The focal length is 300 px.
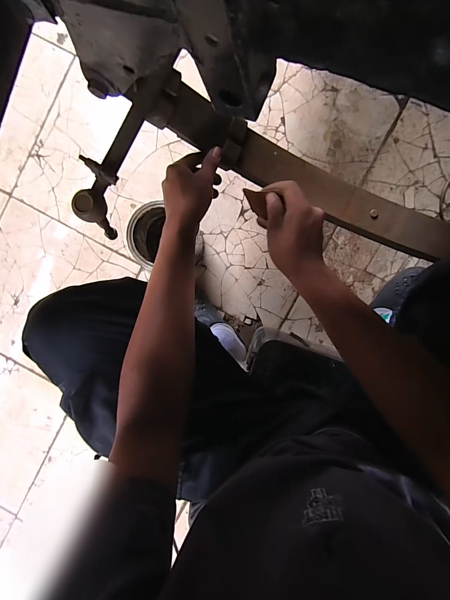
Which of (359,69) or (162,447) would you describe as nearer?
(359,69)

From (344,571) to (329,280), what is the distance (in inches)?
10.94

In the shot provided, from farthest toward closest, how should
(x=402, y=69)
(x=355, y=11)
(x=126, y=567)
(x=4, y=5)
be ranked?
1. (x=4, y=5)
2. (x=126, y=567)
3. (x=402, y=69)
4. (x=355, y=11)

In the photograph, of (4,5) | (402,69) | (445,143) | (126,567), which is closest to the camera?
(402,69)

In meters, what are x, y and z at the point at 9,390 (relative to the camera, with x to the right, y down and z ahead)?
(-0.605, 0.253, 0.826)

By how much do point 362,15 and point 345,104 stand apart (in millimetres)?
661

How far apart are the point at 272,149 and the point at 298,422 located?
422 mm

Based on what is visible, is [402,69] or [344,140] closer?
[402,69]

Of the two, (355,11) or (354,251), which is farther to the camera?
(354,251)

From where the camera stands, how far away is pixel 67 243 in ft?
2.604

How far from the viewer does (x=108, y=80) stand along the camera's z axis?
1.102 feet

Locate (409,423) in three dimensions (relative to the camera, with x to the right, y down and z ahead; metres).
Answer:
(0.197, 0.132, 0.316)

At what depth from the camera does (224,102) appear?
302 mm

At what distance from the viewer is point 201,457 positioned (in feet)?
1.290

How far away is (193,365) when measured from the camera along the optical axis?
35.9 centimetres

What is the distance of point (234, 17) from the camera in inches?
7.93

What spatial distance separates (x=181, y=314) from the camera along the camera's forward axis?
0.361 m

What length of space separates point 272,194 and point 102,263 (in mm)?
552

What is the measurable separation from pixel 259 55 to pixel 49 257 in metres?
0.751

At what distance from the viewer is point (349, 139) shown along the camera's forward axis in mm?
737

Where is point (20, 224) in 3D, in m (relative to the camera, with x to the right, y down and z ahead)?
(-0.551, -0.203, 0.795)

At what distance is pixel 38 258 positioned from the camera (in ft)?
2.598

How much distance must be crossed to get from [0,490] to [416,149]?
1.432 meters
